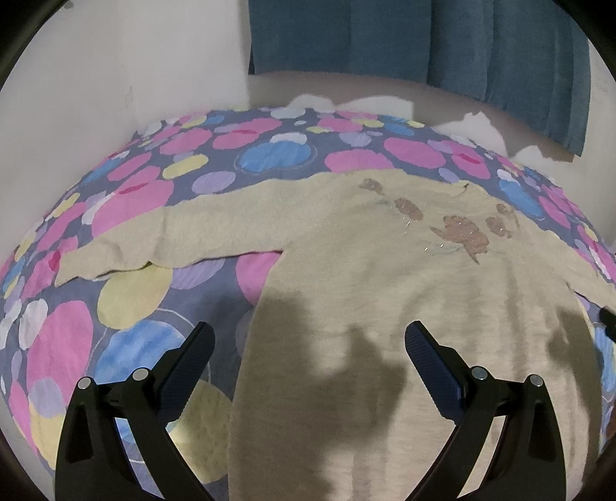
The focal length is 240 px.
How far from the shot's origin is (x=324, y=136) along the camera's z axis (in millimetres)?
485

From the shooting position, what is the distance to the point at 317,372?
0.15 meters

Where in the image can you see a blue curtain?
[442,42]

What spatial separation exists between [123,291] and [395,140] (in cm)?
60.0

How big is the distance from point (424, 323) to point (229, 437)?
0.17 m

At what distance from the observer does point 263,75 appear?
0.61 meters

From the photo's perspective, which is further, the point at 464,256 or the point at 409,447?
the point at 464,256

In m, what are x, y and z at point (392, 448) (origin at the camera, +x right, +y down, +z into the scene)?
(0.054, 0.124, 0.107)

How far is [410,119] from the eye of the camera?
651 millimetres

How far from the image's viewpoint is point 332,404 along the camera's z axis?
0.13 meters

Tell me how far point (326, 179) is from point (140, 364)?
1.102 feet

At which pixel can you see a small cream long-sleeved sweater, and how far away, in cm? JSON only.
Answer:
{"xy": [385, 277], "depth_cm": 21.5}

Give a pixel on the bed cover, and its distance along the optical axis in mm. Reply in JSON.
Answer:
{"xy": [127, 347], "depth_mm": 149}

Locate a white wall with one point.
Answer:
(115, 77)

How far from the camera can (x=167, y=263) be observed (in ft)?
0.73

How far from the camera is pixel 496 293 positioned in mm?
197

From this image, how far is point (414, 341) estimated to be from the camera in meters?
0.10

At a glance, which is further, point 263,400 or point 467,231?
point 467,231

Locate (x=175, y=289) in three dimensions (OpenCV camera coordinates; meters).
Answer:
(-0.130, 0.032, 0.201)

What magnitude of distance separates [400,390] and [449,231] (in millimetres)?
219

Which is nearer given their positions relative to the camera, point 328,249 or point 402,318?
point 402,318
